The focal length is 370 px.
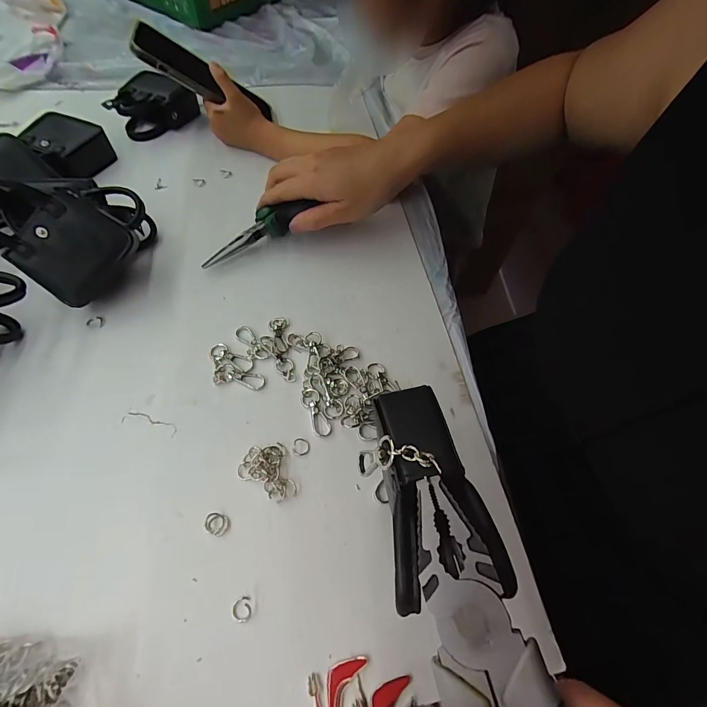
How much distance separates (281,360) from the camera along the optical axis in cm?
30.8

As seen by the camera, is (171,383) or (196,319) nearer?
(171,383)

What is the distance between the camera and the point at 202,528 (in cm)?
24.2

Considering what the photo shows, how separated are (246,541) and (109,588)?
8.1 centimetres

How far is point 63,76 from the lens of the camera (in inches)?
20.22

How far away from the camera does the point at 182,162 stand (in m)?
0.42

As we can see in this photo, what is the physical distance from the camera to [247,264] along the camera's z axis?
351mm

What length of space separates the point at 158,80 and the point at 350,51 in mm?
312

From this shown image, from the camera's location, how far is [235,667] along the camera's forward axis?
20.8cm

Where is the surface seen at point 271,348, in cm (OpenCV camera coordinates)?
(-6.9, -0.4, 31.3)

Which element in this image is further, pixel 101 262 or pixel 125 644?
pixel 101 262

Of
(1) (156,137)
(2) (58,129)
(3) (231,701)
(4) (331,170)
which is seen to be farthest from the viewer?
(1) (156,137)

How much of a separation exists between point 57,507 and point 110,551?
0.05m

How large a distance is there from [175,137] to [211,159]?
66 mm

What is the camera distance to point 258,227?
1.171 ft

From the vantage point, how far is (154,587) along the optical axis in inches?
8.81

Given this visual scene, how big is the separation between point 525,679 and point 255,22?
932mm

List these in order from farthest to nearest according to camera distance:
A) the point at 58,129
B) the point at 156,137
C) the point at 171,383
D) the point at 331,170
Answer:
the point at 156,137
the point at 58,129
the point at 331,170
the point at 171,383

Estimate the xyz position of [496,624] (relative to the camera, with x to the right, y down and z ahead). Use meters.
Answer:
(0.050, 0.094, 0.129)

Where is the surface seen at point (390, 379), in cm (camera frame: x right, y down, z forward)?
(3.1, 2.1, 30.6)

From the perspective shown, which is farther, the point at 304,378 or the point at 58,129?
the point at 58,129

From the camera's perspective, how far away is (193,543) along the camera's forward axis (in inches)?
9.34

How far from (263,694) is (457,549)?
0.503 ft
